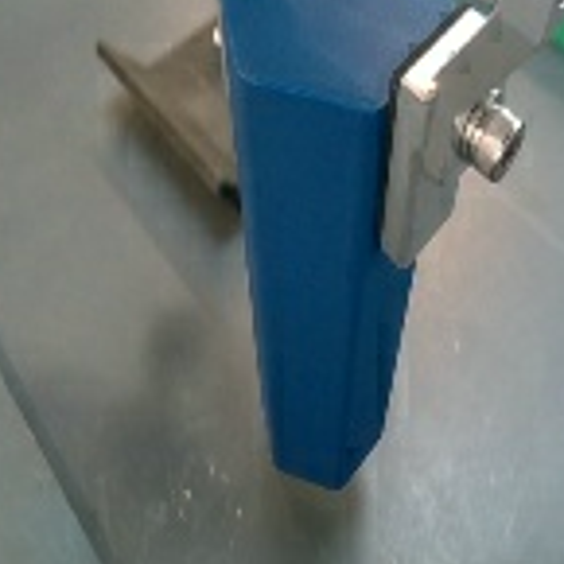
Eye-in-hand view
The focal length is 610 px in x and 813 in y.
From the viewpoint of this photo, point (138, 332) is 12 in away.
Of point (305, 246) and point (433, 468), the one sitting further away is point (433, 468).
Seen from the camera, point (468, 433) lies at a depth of 11 in.
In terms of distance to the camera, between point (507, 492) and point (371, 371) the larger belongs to point (507, 492).
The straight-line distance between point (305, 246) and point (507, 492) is 7 in.
